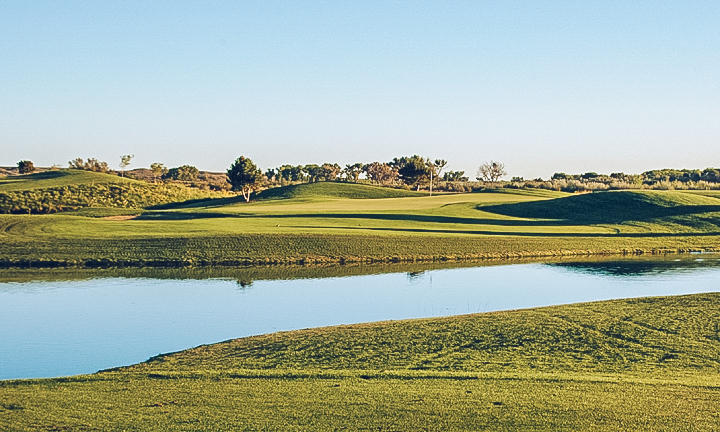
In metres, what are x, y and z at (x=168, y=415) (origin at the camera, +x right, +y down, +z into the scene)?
(-2.58, 2.69, 9.40)

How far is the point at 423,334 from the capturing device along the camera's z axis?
1669 cm

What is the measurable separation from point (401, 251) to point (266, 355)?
23132 mm

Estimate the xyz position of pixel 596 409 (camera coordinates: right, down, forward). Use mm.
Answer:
(3300, 2700, 9727)

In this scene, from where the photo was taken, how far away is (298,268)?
3381cm

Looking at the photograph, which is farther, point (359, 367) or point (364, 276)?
point (364, 276)

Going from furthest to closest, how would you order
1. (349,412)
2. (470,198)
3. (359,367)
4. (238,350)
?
(470,198), (238,350), (359,367), (349,412)

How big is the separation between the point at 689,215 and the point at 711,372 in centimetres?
4598

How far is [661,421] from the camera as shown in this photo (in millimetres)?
9188

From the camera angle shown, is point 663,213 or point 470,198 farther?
point 470,198

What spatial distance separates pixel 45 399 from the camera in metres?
10.4

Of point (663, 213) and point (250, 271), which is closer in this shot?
point (250, 271)

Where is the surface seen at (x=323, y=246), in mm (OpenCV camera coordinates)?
(-1960, 1638, 37438)

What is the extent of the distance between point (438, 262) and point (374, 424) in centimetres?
2772

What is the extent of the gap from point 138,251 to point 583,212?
38.5m

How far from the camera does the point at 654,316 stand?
18359 mm

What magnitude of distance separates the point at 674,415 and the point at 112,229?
3621 cm

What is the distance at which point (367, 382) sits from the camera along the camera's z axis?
1157 cm

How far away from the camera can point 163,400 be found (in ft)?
33.8

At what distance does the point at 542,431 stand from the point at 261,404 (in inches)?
154

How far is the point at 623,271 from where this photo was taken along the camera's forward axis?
33562 mm

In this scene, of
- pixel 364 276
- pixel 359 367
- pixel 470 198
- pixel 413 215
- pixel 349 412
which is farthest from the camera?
pixel 470 198

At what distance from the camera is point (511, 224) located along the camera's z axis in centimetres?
5175
